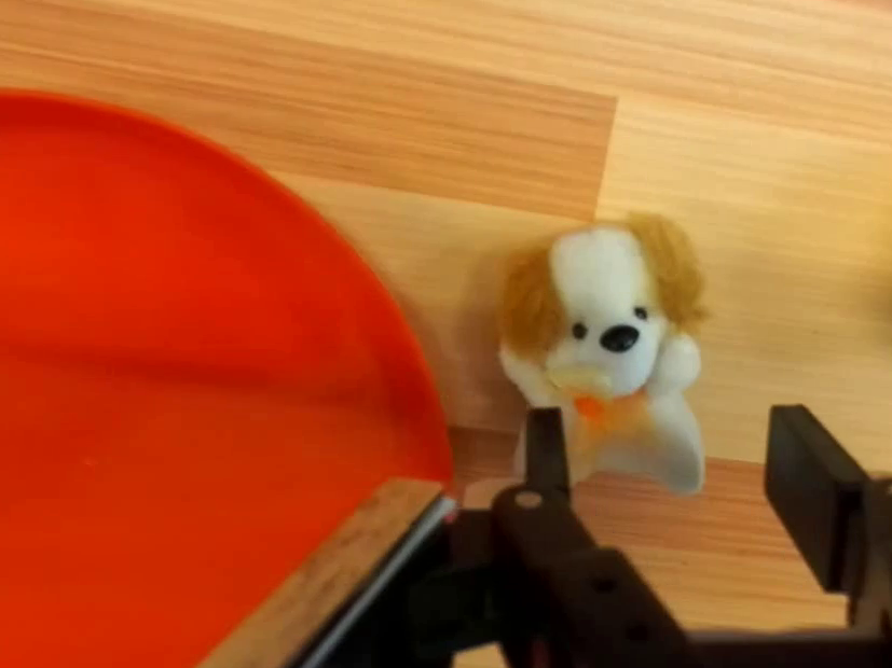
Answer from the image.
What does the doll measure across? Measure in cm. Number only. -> 5.0
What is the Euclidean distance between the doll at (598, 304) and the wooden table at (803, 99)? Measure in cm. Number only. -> 7.5
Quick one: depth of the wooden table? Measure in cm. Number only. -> 19.9
